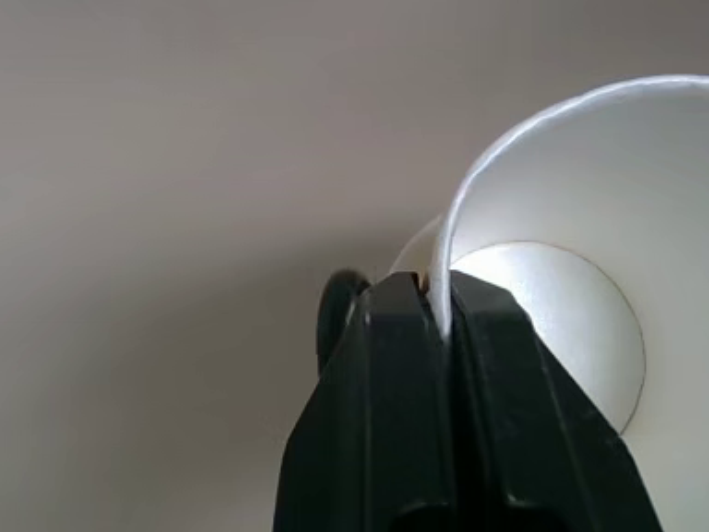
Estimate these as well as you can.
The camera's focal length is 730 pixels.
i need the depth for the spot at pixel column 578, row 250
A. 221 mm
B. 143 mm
B
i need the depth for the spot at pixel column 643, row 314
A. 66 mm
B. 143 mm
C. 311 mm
B
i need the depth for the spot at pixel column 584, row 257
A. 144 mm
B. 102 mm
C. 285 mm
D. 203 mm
A
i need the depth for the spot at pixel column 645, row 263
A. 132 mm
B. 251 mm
A
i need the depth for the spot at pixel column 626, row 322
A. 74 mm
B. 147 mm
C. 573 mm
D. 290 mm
B
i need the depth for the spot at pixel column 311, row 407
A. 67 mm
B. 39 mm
A
